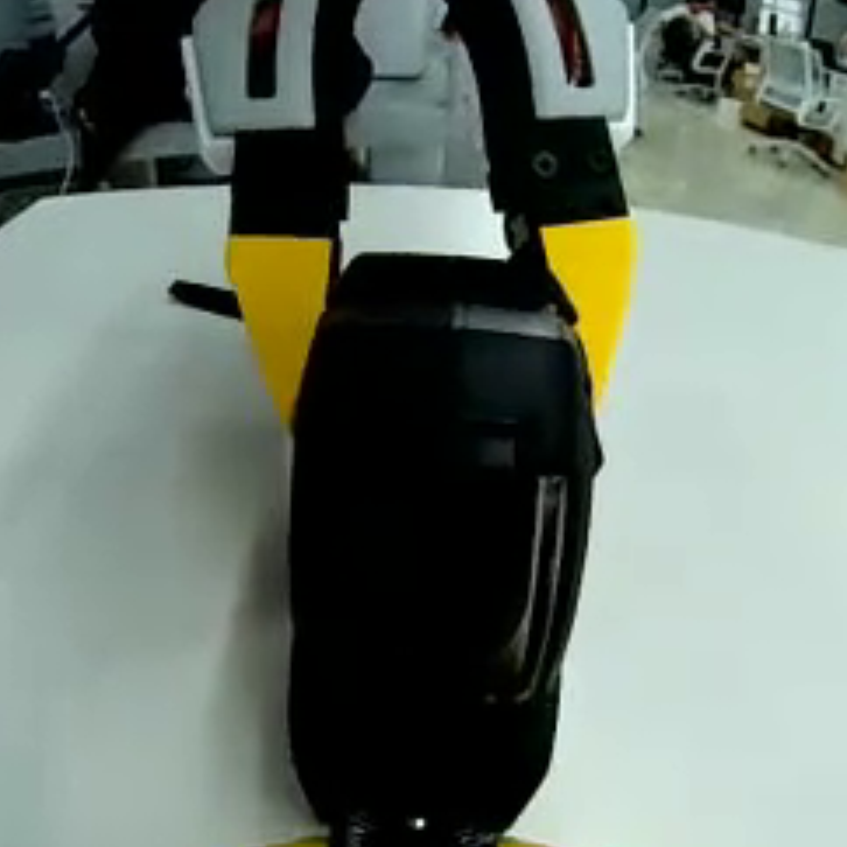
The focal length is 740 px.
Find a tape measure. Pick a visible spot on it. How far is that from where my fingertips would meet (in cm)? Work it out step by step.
Where the fingertips would meet: at (437, 817), depth ≈ 12.5 cm
Tape measure: at (442, 533), depth ≈ 10.0 cm
Ahead = object depth − fingertip depth = 10.0 − 12.5 = -2.5 cm
Right of the fingertips ≈ 0.0 cm
Down from the fingertips ≈ -5.4 cm
Total distance = √(ahead² + right² + down²) = √((-2.5)² + 0.0² + (-5.4)²) = 6.0 cm
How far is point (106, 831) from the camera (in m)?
0.130
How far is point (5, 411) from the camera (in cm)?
24.5
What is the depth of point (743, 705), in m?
0.163
